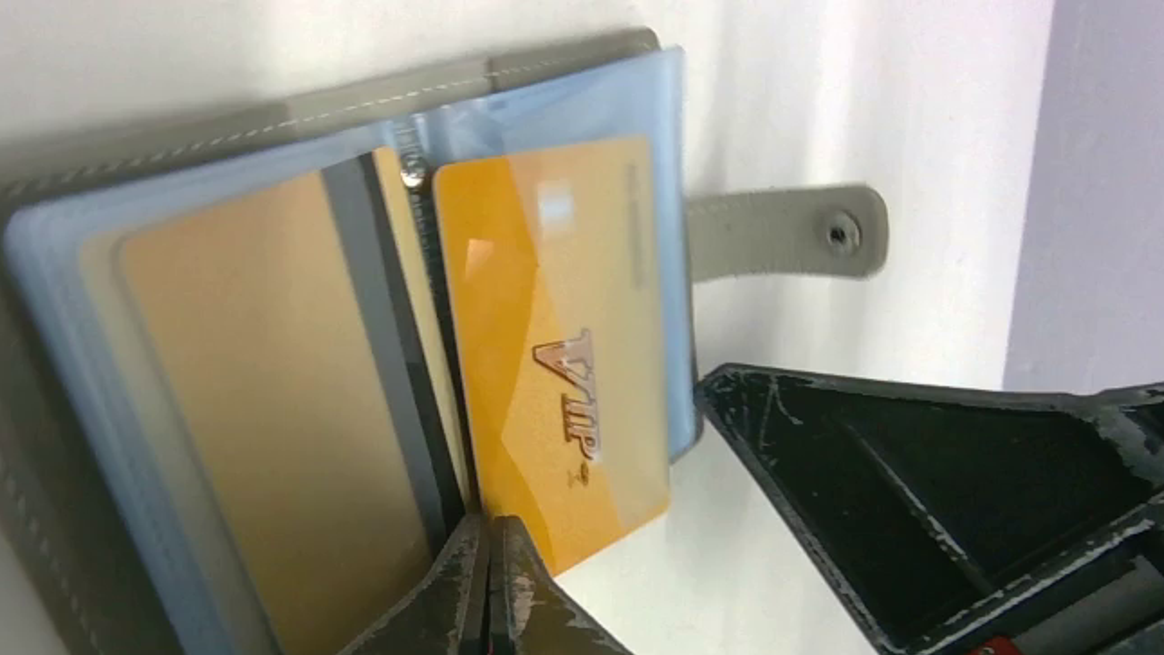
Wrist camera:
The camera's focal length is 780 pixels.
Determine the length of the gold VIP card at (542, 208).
8 centimeters

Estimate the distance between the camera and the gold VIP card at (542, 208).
15 centimeters

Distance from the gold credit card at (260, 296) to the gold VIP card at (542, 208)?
6 centimeters

